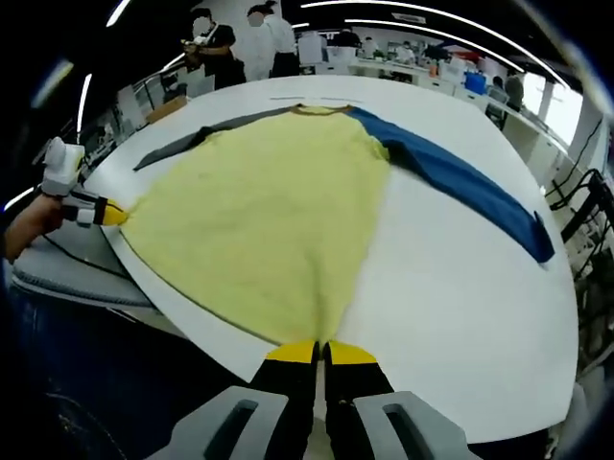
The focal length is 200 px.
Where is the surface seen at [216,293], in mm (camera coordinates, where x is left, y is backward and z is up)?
(79, -144, -37)

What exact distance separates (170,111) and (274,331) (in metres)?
1.58

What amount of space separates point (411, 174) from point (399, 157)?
0.04m

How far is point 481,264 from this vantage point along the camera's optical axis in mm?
140

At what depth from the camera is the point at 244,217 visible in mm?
189

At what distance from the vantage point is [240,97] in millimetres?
612

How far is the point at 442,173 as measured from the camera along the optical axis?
211 millimetres

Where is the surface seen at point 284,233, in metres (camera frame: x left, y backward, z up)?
(0.028, -0.173, 0.011)

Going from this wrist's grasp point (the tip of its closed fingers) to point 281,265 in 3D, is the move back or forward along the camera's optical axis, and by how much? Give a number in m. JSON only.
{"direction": "forward", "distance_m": 0.027}

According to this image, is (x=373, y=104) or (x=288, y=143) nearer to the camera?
(x=288, y=143)

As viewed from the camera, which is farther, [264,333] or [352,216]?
[352,216]

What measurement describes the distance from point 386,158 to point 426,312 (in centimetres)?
19.5

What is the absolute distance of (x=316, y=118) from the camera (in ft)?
1.08

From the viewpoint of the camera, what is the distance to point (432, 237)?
16.2 centimetres

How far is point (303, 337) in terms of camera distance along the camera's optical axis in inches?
4.79

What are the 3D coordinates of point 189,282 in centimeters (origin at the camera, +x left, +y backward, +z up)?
(11.1, -15.1, -3.1)

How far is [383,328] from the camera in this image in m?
0.12

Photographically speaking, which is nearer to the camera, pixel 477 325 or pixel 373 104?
pixel 477 325

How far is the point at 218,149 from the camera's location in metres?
0.29

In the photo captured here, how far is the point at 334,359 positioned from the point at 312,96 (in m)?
0.62

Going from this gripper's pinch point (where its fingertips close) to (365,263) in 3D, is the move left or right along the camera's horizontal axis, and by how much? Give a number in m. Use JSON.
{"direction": "right", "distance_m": 0.025}

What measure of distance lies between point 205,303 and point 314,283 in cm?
8.8

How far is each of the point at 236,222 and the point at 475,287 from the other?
0.22m

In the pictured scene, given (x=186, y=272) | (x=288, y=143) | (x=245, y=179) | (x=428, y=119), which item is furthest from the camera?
(x=428, y=119)

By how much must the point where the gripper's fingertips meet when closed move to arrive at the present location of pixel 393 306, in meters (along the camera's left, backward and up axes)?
(-0.042, -0.003, 0.014)

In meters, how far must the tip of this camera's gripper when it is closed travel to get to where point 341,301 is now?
0.02

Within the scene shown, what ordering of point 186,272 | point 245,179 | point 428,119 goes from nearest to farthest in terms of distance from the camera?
1. point 186,272
2. point 245,179
3. point 428,119
